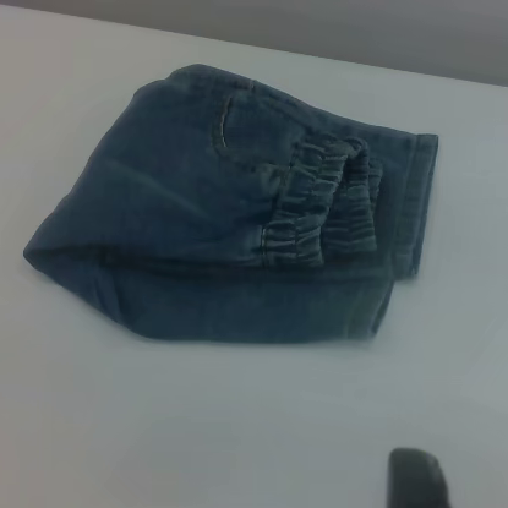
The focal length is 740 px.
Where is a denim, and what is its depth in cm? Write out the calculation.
Position in the image: (239, 213)
Edges: (83, 172), (415, 274)
Span in pixels = √((415 - 83)² + (274 - 172)²) = 347 px
Actual span ≈ 27.2 cm
Distance = focal length · actual span / span in pixels = 740 · 27.2 / 347 = 58.0 cm
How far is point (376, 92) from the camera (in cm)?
73.2
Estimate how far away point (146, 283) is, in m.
0.546
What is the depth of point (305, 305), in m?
0.546
